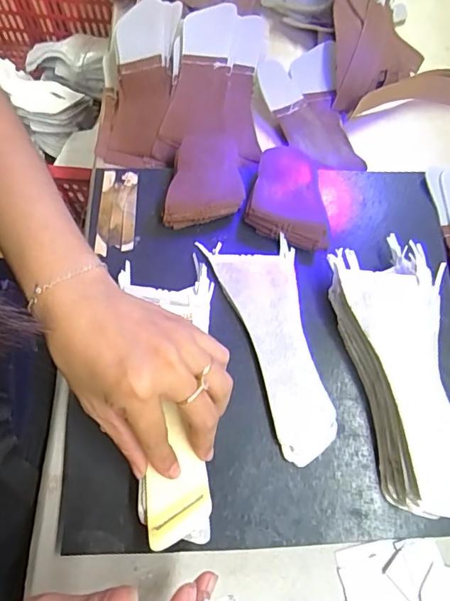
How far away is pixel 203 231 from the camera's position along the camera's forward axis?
0.40m

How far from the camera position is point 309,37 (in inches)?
19.64

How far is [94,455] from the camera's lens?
1.102ft

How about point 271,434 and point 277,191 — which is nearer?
point 271,434

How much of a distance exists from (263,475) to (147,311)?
149 mm

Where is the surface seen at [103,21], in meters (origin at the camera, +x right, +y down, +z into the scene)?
(-0.225, -0.515, 0.864)

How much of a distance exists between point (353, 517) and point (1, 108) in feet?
1.24

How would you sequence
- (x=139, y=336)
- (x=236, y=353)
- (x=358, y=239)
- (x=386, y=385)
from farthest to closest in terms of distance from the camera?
(x=358, y=239), (x=236, y=353), (x=386, y=385), (x=139, y=336)

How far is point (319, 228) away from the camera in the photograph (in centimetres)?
37.5

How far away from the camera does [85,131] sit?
80.0 cm

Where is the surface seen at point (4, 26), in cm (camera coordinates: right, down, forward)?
(-42.5, -52.8, 90.1)

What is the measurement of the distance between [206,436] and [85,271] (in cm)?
12.6

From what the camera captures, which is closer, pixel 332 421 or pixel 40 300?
pixel 40 300

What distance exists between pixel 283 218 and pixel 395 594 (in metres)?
0.29

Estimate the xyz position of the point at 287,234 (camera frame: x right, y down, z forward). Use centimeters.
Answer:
(5.2, -5.5, 38.4)

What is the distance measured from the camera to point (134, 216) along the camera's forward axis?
402mm

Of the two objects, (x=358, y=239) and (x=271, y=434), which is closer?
(x=271, y=434)

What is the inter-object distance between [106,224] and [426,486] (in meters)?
0.31

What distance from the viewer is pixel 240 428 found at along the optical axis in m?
0.34

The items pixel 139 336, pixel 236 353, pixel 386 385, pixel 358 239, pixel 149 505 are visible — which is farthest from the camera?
pixel 358 239

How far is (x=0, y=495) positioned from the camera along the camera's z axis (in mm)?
355

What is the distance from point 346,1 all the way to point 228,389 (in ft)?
1.36

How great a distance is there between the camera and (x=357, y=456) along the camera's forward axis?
343mm
